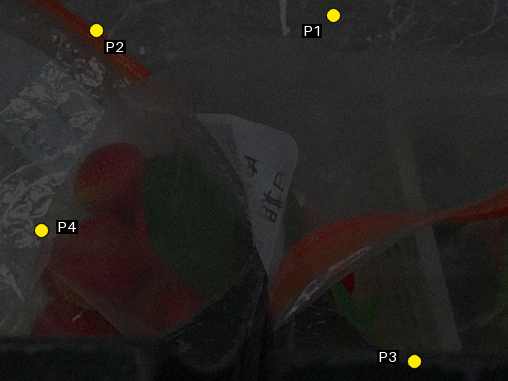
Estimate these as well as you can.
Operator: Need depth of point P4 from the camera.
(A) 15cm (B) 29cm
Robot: B
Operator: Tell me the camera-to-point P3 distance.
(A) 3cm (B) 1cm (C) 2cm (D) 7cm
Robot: A
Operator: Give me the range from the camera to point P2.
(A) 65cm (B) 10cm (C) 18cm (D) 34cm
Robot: D
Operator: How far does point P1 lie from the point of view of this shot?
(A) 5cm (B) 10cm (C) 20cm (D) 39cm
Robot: D
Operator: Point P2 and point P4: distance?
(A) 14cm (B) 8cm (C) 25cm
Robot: A
